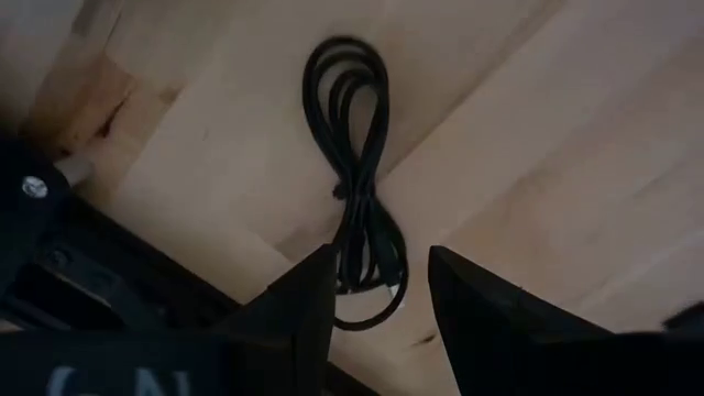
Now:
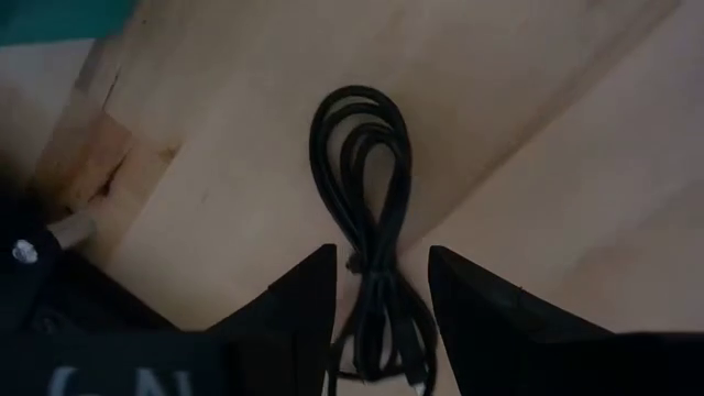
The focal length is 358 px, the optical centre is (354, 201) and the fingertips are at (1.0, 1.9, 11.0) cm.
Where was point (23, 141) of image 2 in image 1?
[16, 83]
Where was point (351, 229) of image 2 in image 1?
[338, 161]
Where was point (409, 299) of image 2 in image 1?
[386, 218]
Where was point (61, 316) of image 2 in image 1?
[71, 249]
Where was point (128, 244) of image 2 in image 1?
[126, 187]
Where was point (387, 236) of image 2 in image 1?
[368, 168]
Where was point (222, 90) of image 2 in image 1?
[222, 39]
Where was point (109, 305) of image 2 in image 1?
[113, 242]
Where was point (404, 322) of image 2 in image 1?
[380, 236]
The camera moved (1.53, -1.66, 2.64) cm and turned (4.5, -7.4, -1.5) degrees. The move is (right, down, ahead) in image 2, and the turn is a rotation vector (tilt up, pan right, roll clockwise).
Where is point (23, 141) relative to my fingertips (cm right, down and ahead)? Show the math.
Same point in image 1: (16, 83)
Lens distortion: small
Without the rotation = (16, 83) rotated by (-4.5, 7.4, 1.5) degrees = (103, 116)
Disparity in x = 103 − 23 = 80 px
Pixels from centre = 103 − 354 = -251 px
Depth = (focal length × move right − pixels from centre × move ahead) / disparity = (358 × 1.53 − (-251) × 2.64) / 80 = (547.74 − (-662.64)) / 80 = 1210.38 / 80 = 15.1 cm
Right of the camera ≈ -14.2 cm
Down from the camera ≈ -2.6 cm
Offset = (right, down, depth) − fingertips = (-14.2, -2.6, 15.1) − (1.0, 1.9, 11.0) = (-15.2, -4.5, 4.1) cm
Between the fingers? no
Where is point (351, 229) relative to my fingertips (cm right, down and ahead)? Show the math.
Same point in image 1: (338, 161)
Lens distortion: small
Without the rotation = (338, 161) rotated by (-4.5, 7.4, 1.5) degrees = (385, 189)
Disparity in y = 189 − 229 = -40 px
Pixels from centre = 189 − 201 = -12 px
Depth = (focal length × move down − pixels from centre × move ahead) / disparity = (358 × (-1.66) − (-12) × 2.64) / (-40) = (-594.28 − (-31.68)) / (-40) = -562.6 / (-40) = 14.1 cm
Right of the camera = (x − centre x) × depth / focal length = (351 − 354) × 14.1 / 358 = -0.1 cm
Down from the camera = (y − centre y) × depth / focal length = (229 − 201) × 14.1 / 358 = 1.1 cm
Offset = (right, down, depth) − fingertips = (-0.1, 1.1, 14.1) − (1.0, 1.9, 11.0) = (-1.1, -0.8, 3.1) cm
Between the fingers? no
